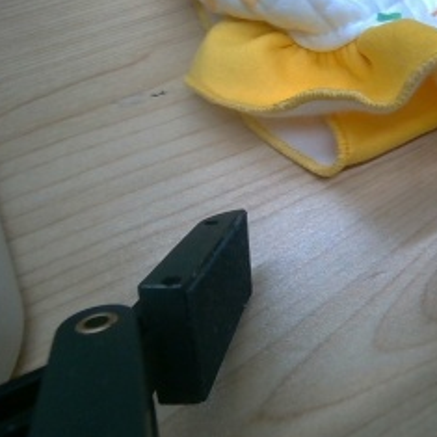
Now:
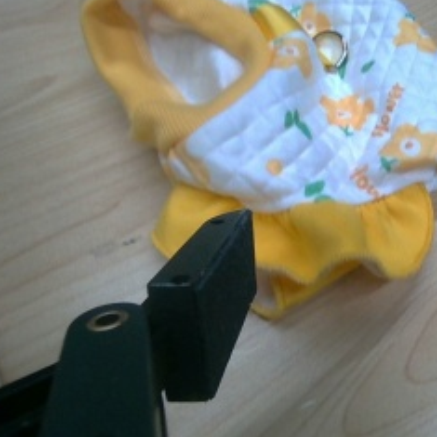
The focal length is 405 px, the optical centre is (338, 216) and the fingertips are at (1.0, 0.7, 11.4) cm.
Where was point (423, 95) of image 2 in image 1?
out of view
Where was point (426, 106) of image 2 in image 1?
out of view
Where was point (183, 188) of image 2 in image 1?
[225, 23]
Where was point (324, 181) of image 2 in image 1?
[400, 13]
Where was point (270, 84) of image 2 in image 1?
out of view
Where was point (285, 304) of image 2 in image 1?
[348, 155]
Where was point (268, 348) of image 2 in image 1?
[321, 215]
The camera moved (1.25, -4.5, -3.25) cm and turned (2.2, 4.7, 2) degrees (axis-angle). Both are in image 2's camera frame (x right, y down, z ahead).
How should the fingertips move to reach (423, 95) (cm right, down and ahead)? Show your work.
Same point in image 1: out of view, so can't triangulate
Depth by eye ≈ 18.4 cm
Right of the camera = (x - centre x) · depth / focal length = (423 - 338) · 18.4 / 405 = 3.9 cm
Down from the camera = (y - centre y) · depth / focal length = (95 - 216) · 18.4 / 405 = -5.5 cm
From the fingertips = (right, down, depth) - fingertips = (3.9, -5.5, 18.4) - (1.0, 0.7, 11.4) = (2.9, -6.2, 7.0) cm
Between the fingers? no
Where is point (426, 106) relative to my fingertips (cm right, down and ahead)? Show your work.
Same point in image 1: out of view, so can't triangulate
Depth by eye ≈ 18.0 cm
Right of the camera = (x - centre x) · depth / focal length = (426 - 338) · 18.0 / 405 = 3.9 cm
Down from the camera = (y - centre y) · depth / focal length = (106 - 216) · 18.0 / 405 = -4.9 cm
From the fingertips = (right, down, depth) - fingertips = (3.9, -4.9, 18.0) - (1.0, 0.7, 11.4) = (2.9, -5.6, 6.6) cm
Between the fingers? no
